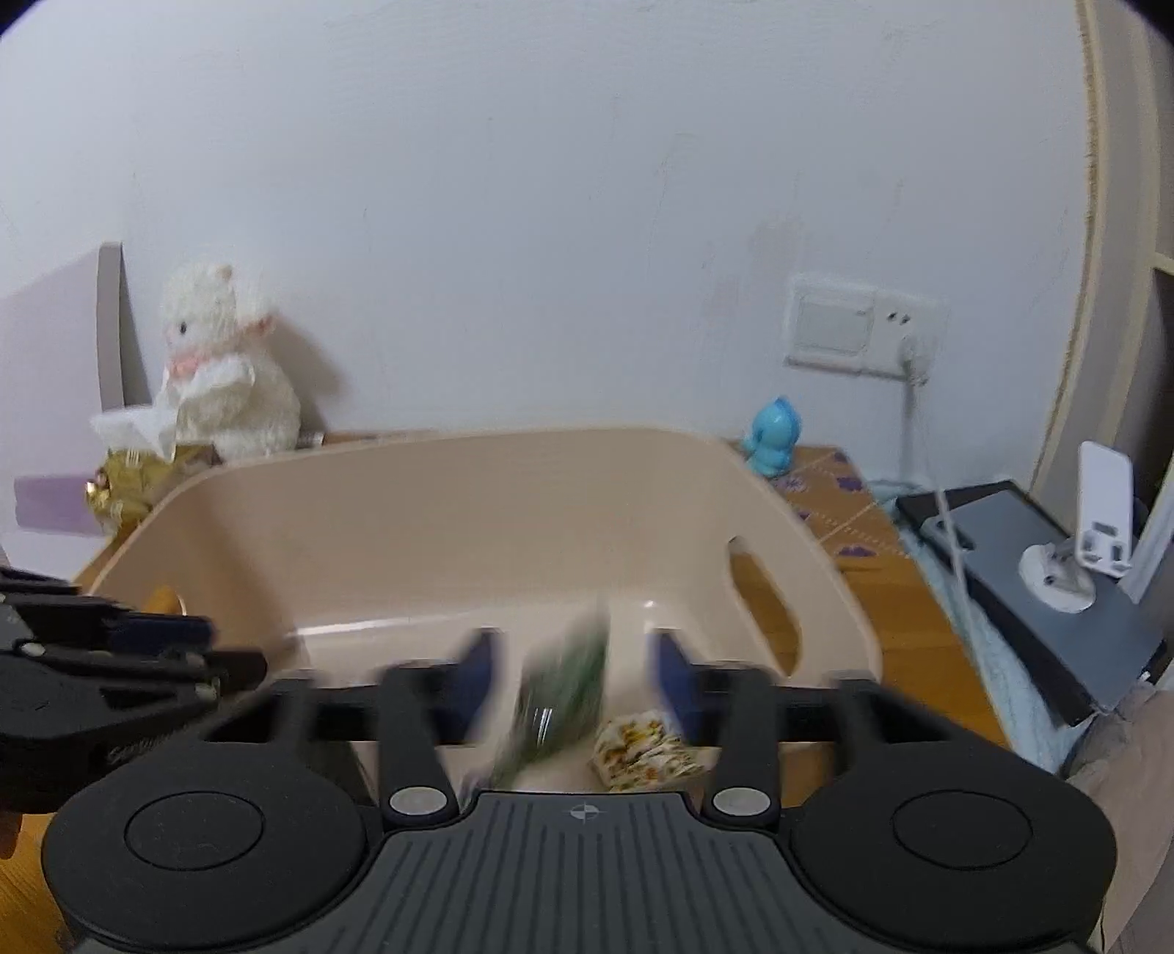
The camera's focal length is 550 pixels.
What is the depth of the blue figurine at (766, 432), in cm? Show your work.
Actual span ≈ 4.0 cm
Edge pixels: (751, 425), (793, 446)
Apparent span = sqrt((793 - 751)^2 + (446 - 425)^2) = 47 px
Distance = focal length * actual span / apparent span = 550 * 4.0 / 47 = 46.8 cm
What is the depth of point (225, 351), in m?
0.408
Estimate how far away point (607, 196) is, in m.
0.415
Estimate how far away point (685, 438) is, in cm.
26.6
